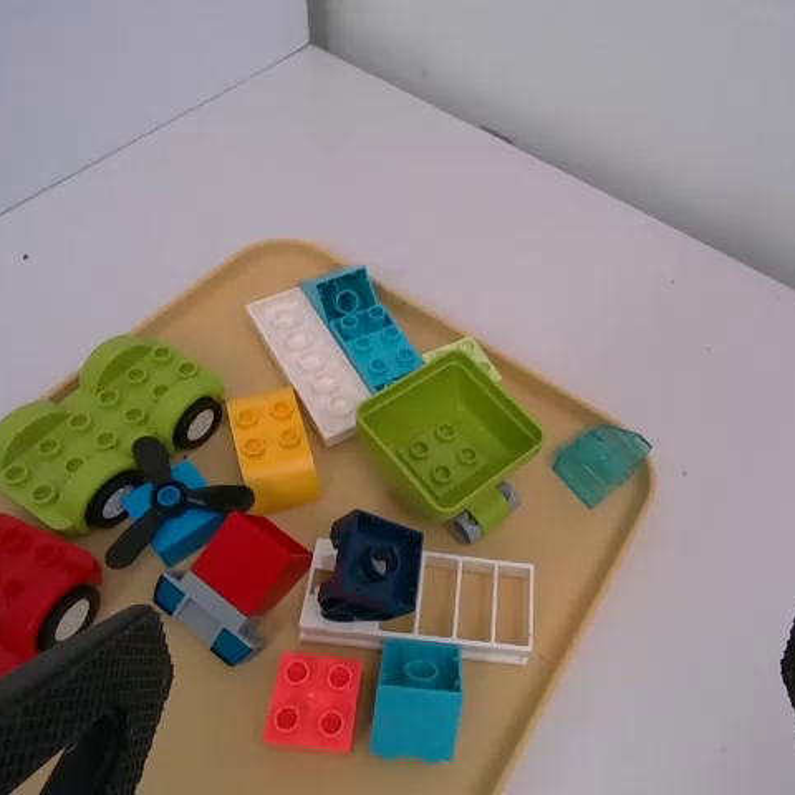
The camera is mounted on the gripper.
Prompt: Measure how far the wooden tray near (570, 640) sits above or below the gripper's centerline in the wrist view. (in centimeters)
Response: 14.9 down

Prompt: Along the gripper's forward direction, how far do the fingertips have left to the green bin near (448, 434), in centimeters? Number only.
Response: 20.5

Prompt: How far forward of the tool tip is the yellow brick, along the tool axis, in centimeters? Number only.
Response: 18.6

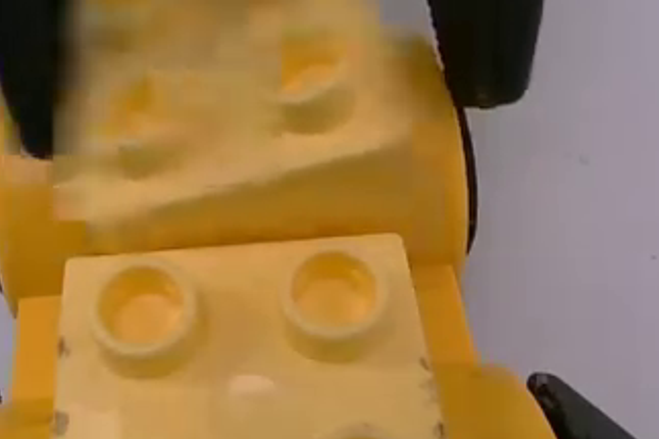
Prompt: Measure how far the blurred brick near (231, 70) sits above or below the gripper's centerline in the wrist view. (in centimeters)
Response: 4.3 up

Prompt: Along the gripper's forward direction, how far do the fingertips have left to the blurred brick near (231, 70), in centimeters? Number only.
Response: 0.6

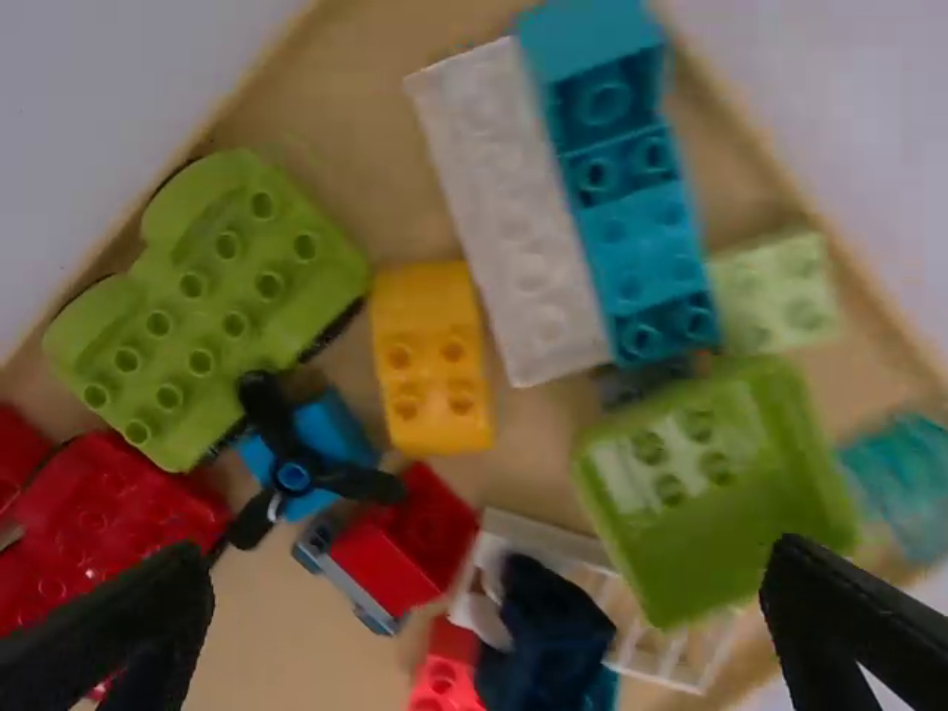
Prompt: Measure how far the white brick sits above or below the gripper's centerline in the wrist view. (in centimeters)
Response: 3.8 up

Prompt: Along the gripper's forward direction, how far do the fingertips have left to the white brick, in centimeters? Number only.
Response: 10.4

